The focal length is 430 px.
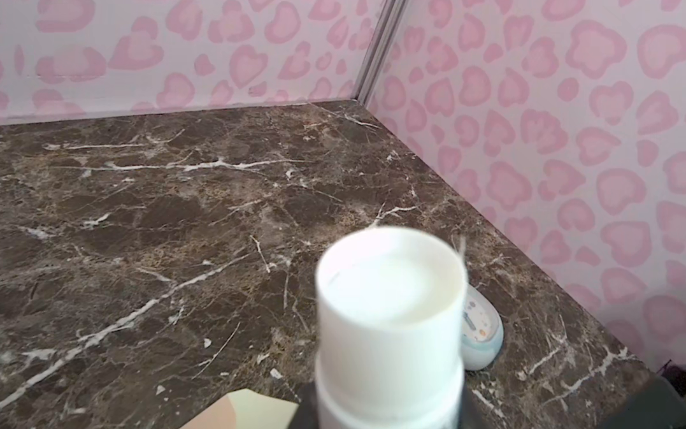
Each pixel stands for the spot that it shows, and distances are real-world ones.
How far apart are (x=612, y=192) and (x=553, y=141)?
0.120 metres

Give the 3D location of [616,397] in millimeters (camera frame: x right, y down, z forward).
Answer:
(352, 216, 544)

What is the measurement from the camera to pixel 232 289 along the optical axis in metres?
0.470

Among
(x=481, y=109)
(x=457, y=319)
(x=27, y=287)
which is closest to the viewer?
(x=457, y=319)

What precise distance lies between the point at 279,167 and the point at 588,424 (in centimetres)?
49.8

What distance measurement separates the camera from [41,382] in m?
0.360

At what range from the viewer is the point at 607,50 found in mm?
604

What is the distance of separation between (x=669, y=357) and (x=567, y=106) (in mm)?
400

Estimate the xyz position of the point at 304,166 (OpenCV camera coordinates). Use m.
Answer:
(-0.057, -0.073, 0.668)

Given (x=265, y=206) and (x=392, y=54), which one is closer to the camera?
(x=265, y=206)

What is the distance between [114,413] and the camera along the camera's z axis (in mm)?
361

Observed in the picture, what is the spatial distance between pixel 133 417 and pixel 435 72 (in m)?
0.706

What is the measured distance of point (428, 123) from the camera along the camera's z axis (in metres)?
0.862

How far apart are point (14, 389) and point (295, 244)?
0.906 feet

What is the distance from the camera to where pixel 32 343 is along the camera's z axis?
376mm

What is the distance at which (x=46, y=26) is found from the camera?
51.8 cm

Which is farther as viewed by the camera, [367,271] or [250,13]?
[250,13]

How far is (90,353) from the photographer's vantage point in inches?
15.16

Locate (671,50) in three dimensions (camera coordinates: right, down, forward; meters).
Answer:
(0.471, -0.220, 0.548)

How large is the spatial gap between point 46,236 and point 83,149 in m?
0.134

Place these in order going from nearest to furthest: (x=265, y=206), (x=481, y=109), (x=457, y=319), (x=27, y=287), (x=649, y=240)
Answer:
(x=457, y=319) → (x=27, y=287) → (x=265, y=206) → (x=649, y=240) → (x=481, y=109)

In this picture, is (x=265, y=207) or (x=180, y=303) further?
(x=265, y=207)

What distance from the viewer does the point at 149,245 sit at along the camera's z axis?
47.5 cm
